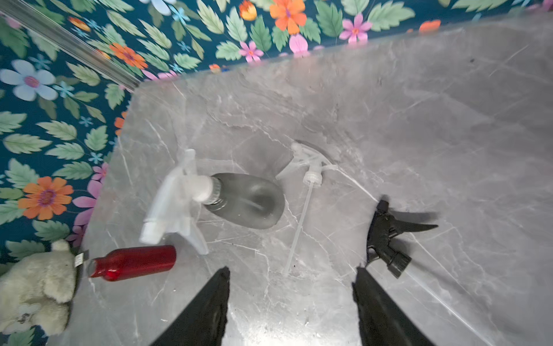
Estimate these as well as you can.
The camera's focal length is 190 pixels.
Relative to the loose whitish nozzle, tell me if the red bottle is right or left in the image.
left
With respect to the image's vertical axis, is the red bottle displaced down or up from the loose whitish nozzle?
down
